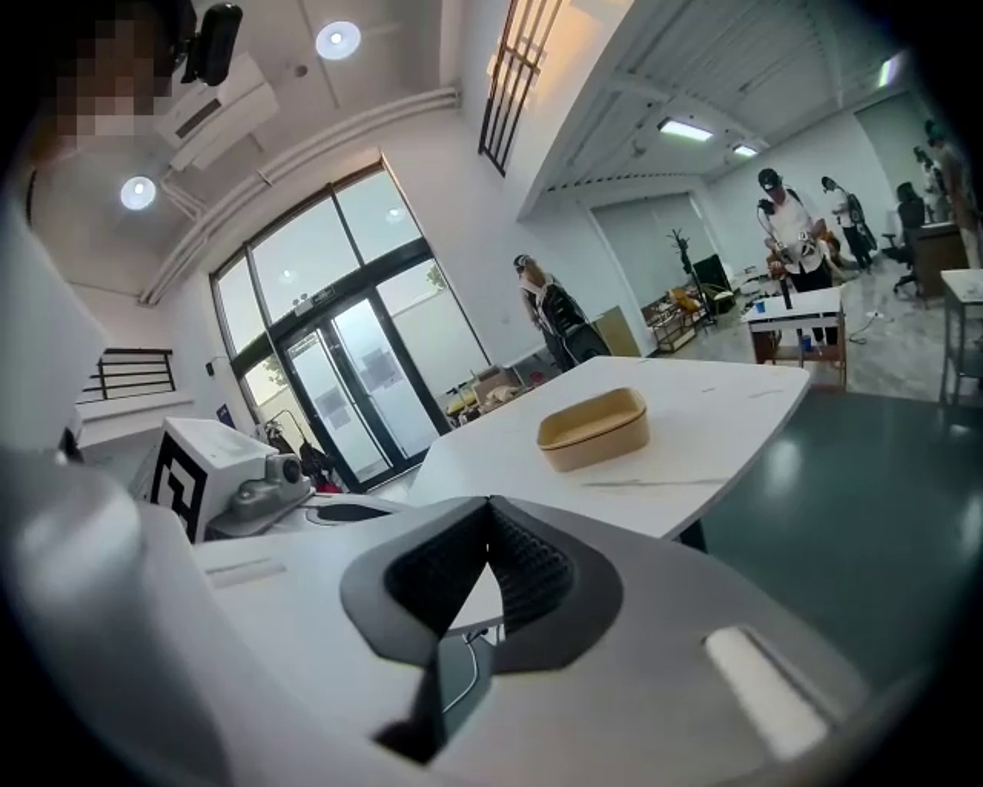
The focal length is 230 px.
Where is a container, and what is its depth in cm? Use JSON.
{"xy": [595, 443], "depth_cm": 29.7}
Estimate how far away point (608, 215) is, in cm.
301.4
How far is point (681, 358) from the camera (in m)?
2.63
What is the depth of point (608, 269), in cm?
299.8
